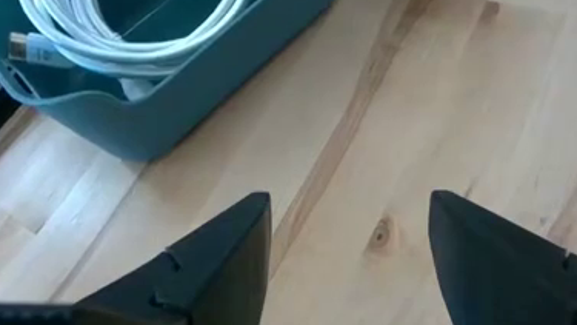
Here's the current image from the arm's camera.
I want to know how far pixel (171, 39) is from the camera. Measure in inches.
13.4 inches.

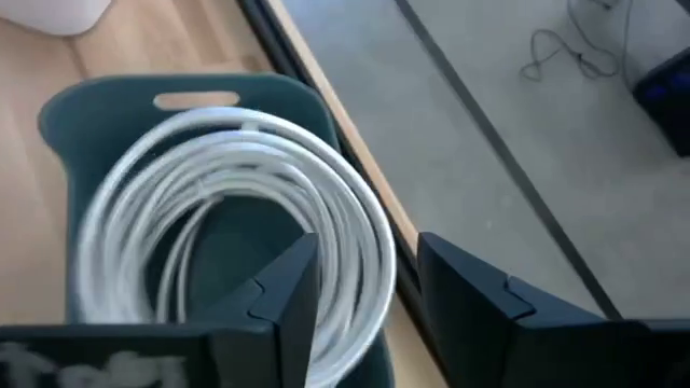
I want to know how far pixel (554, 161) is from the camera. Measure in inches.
63.8 inches.

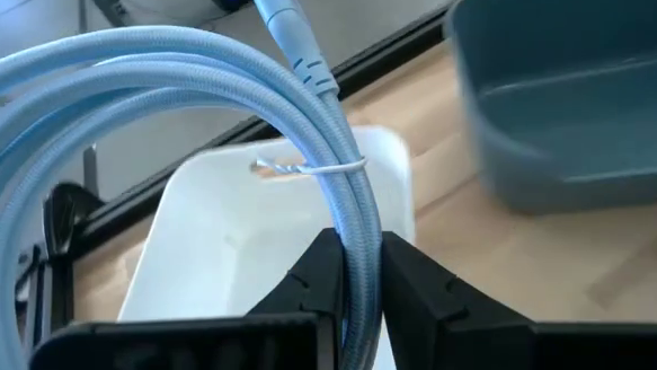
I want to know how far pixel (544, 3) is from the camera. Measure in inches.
10.1 inches.

